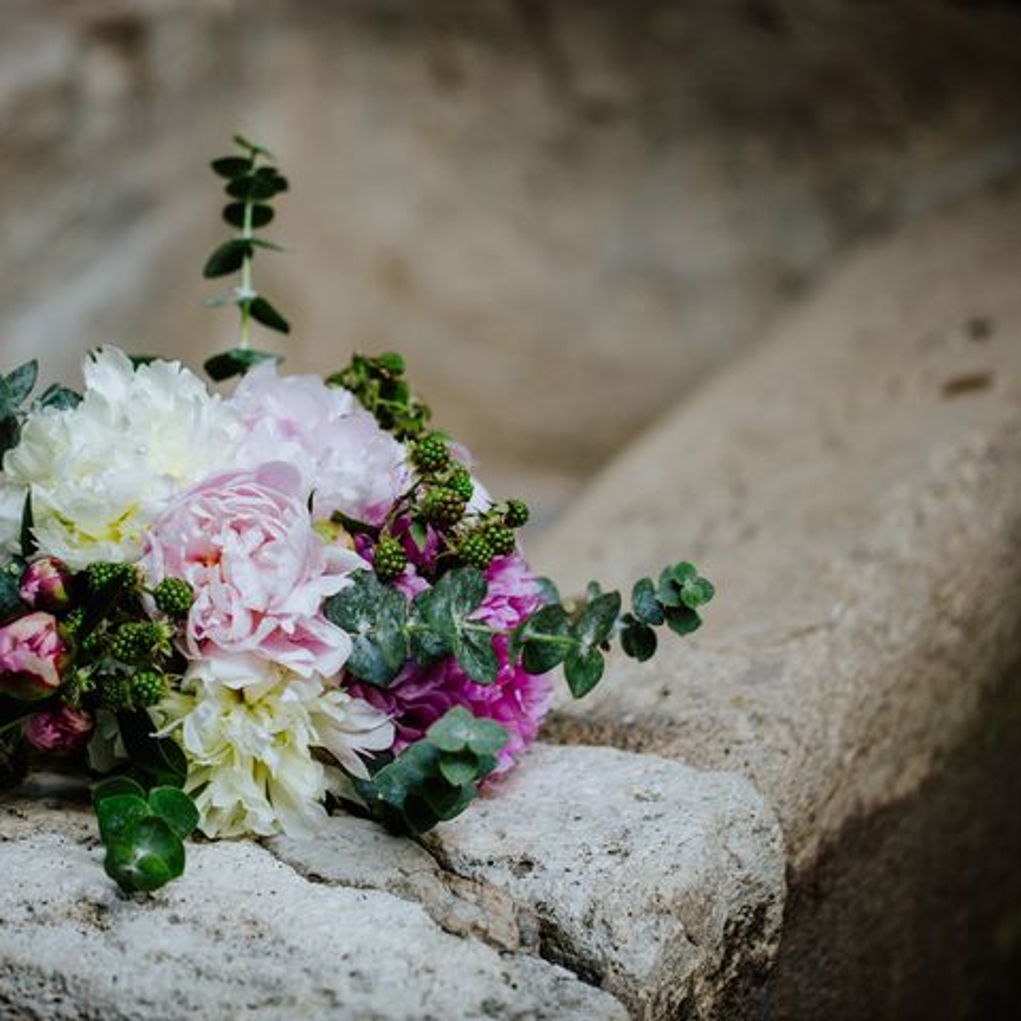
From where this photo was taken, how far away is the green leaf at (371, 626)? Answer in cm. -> ~103.7cm
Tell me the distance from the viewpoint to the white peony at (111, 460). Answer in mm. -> ~1030mm
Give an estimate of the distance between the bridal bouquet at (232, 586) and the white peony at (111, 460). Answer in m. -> ~0.080m
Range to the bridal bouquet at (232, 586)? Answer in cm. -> ~100.6cm
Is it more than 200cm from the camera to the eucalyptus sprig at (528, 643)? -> No
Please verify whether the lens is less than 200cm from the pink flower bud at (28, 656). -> Yes
